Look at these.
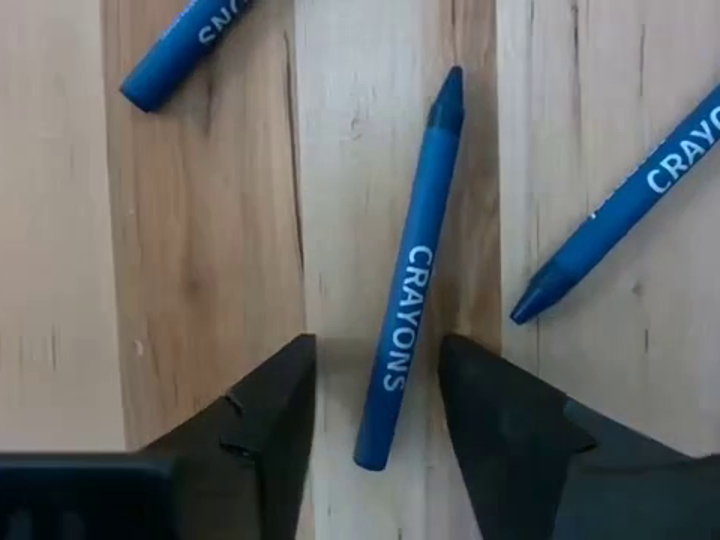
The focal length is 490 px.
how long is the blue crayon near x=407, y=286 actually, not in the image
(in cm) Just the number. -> 8.7
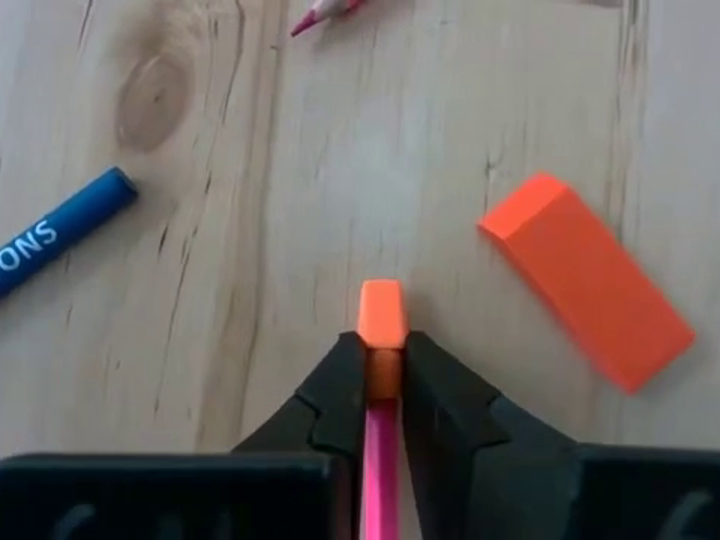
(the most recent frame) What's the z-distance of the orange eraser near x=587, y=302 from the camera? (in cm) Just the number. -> 9.3
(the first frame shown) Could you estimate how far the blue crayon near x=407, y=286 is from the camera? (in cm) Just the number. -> 10.0
